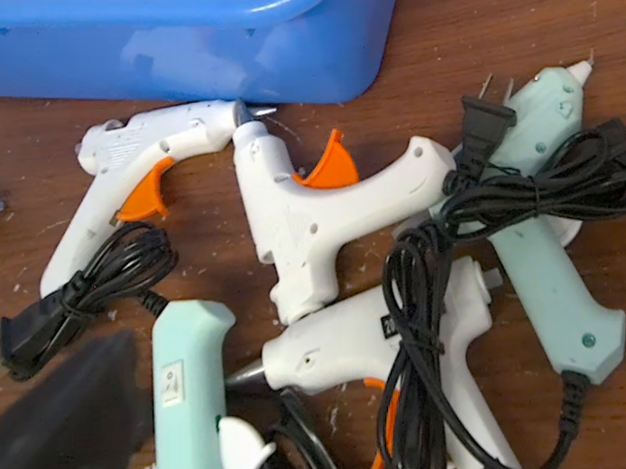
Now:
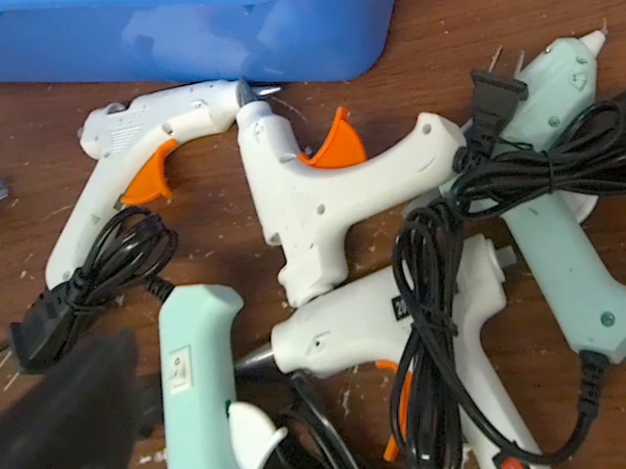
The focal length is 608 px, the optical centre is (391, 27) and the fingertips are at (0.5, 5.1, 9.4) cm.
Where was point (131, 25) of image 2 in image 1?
[131, 44]
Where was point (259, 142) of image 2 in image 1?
[254, 162]
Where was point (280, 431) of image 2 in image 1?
[269, 446]
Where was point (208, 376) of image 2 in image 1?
[200, 390]
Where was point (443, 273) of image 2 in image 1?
[431, 293]
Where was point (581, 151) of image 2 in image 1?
[566, 177]
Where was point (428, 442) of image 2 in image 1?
[414, 457]
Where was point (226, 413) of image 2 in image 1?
[217, 427]
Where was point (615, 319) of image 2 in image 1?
[596, 341]
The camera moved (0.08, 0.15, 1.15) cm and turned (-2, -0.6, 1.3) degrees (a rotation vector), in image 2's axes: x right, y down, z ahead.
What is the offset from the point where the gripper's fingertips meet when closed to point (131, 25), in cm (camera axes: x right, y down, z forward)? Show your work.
In image 1: (131, 44)
Lens distortion: small
Corrected for the turn = (131, 44) rotated by (2, 0.6, -1.3) degrees = (139, 29)
Parallax in x = 139 - 131 = 8 px, too small to triangulate
Depth ≈ 31.3 cm
Right of the camera = (x - centre x) × depth / focal length = (131 - 391) × 31.3 / 608 = -13.4 cm
Down from the camera = (y - centre y) × depth / focal length = (25 - 27) × 31.3 / 608 = -0.1 cm
Offset = (right, down, depth) - fingertips = (-13.4, -0.1, 31.3) - (0.5, 5.1, 9.4) = (-13.9, -5.2, 21.9) cm
Would the fingertips close on that exact spot? no
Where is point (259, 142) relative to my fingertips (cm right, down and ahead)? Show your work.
In image 1: (254, 162)
Lens distortion: small
Corrected for the turn = (254, 162) rotated by (2, 0.6, -1.3) degrees = (264, 143)
Parallax in x = 264 - 259 = 5 px, too small to triangulate
Depth ≈ 32.3 cm
Right of the camera ≈ -7.0 cm
Down from the camera ≈ 5.7 cm
Offset = (right, down, depth) - fingertips = (-7.0, 5.7, 32.3) - (0.5, 5.1, 9.4) = (-7.5, 0.6, 22.9) cm
Would the fingertips close on that exact spot? no
